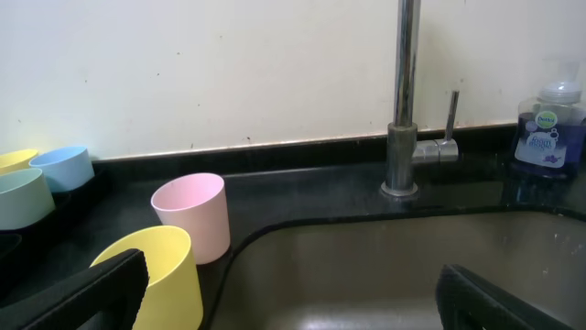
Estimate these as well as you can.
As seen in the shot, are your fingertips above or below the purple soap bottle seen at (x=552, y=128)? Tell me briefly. In the shot, the fingertips are below the purple soap bottle seen at (x=552, y=128).
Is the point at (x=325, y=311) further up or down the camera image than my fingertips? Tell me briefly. The point at (x=325, y=311) is further down in the camera image.
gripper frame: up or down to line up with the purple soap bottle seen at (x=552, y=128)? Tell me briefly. Shift down.
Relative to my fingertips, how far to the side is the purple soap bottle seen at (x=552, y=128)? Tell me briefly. Around 33 cm to the right.
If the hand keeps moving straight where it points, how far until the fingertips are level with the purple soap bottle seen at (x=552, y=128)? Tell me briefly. 30 cm or so.
